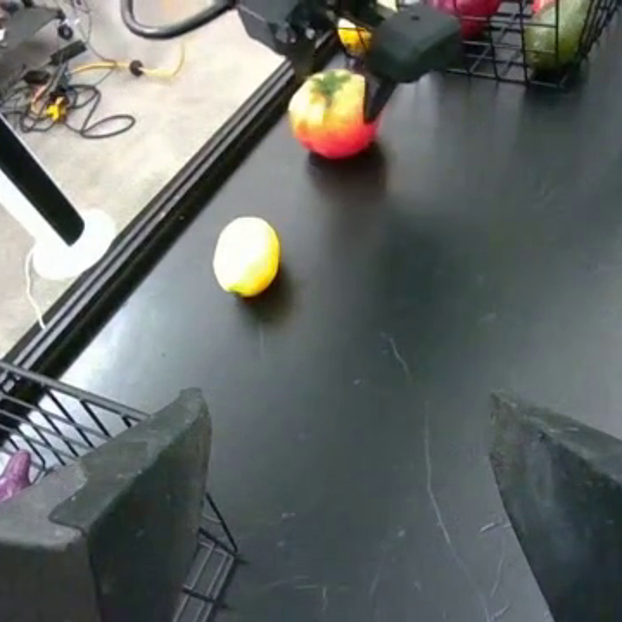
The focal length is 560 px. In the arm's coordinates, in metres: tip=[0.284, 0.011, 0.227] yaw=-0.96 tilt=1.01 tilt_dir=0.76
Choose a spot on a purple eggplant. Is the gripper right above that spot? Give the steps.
Purple eggplant: at (21, 467)
Where the gripper would land: (421, 612)
Gap right in the picture ~ -0.264 m
Gap up in the picture ~ 0.098 m
Picture right, in the arm's axes = (cos(yaw), sin(yaw)) = (cos(-0.96), sin(-0.96)) = (0.574, -0.819)
Picture up, in the arm's axes = (-sin(yaw), cos(yaw)) = (0.819, 0.574)
Move = gap right * picture right + gap up * picture up = -0.264 * (0.574, -0.819) + 0.098 * (0.819, 0.574) = (-0.071, 0.272) m
Target = tip + move = (0.284, 0.011) + (-0.071, 0.272) = (0.213, 0.283) m
Distance to move = sqrt((-0.071)**2 + 0.272**2) = 0.281 m
Lined up (within 0.02 m)? 0.281 >= 0.02, so no
